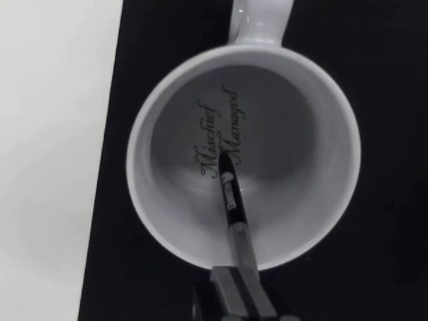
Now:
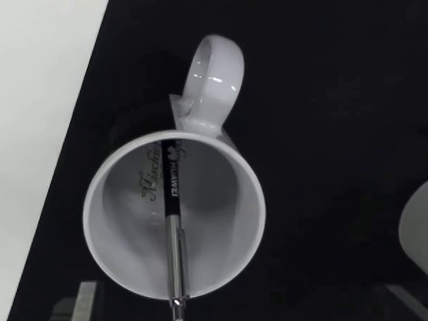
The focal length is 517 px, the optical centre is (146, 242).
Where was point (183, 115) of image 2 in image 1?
[231, 41]
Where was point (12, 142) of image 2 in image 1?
[50, 141]
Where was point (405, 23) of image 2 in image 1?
out of view
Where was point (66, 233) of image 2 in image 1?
[125, 236]
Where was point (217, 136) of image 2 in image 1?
[277, 47]
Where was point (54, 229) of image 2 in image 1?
[111, 233]
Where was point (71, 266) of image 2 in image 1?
[135, 275]
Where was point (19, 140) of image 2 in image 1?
[58, 138]
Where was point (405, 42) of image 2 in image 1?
out of view
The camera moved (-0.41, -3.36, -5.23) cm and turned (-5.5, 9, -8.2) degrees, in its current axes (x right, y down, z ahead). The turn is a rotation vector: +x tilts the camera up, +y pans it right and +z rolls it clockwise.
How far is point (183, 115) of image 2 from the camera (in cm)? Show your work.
Same point in image 1: (231, 41)
Lens distortion: small
Without the rotation = (231, 41) rotated by (5.5, -9, 8.2) degrees = (183, -5)
Disparity in y = -5 - 115 = -120 px
Pixels from centre = -5 - 242 = -247 px
Depth = (focal length * move down - pixels from centre * move ahead) / disparity = (517 * (-3.36) - (-247) * (-5.23)) / (-120) = (-1737.12 - 1291.81) / (-120) = -3028.93 / (-120) = 25.2 cm
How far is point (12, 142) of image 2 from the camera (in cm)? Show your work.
Same point in image 1: (50, 141)
Lens distortion: small
Without the rotation = (50, 141) rotated by (5.5, -9, 8.2) degrees = (-20, 63)
Disparity in y = 63 - 142 = -79 px
Pixels from centre = 63 - 242 = -179 px
Depth = (focal length * move down - pixels from centre * move ahead) / disparity = (517 * (-3.36) - (-179) * (-5.23)) / (-79) = (-1737.12 - 936.17) / (-79) = -2673.29 / (-79) = 33.8 cm
